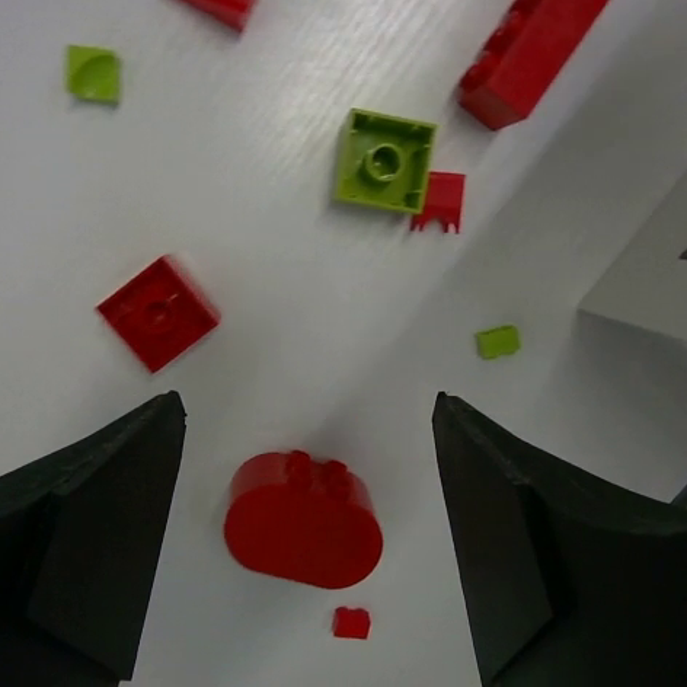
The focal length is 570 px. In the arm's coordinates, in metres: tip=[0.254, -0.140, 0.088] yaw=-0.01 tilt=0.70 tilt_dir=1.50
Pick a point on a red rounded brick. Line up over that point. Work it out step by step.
Red rounded brick: pixel (300, 517)
Going straight down, the gripper lands at: (302, 347)
Error right in the image ≈ -0.002 m
Error up in the image ≈ -0.061 m
Image right, in the arm's axes = (cos(yaw), sin(yaw)) = (cos(-0.01), sin(-0.01)) = (1.000, -0.010)
Image up, in the arm's axes = (-sin(yaw), cos(yaw)) = (0.010, 1.000)
Move = error right × image right + error up × image up = -0.002 × (1.000, -0.010) + (-0.061) × (0.010, 1.000) = (-0.003, -0.061) m
Goal = tip + move = (0.254, -0.140) + (-0.003, -0.061) = (0.251, -0.201) m
Distance to move = √((-0.003)² + (-0.061)²) = 0.061 m
Already lined up (within 0.02 m)? 0.061 ≥ 0.02, so no
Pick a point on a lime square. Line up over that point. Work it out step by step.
Lime square: pixel (383, 162)
Going straight down, the gripper lands at: (302, 347)
Error right in the image ≈ 0.030 m
Error up in the image ≈ 0.072 m
Image right, in the arm's axes = (cos(yaw), sin(yaw)) = (cos(-0.01), sin(-0.01)) = (1.000, -0.010)
Image up, in the arm's axes = (-sin(yaw), cos(yaw)) = (0.010, 1.000)
Move = error right × image right + error up × image up = 0.030 × (1.000, -0.010) + 0.072 × (0.010, 1.000) = (0.031, 0.072) m
Goal = tip + move = (0.254, -0.140) + (0.031, 0.072) = (0.285, -0.068) m
Distance to move = √(0.031² + 0.072²) = 0.078 m
Already lined up (within 0.02 m)? 0.078 ≥ 0.02, so no
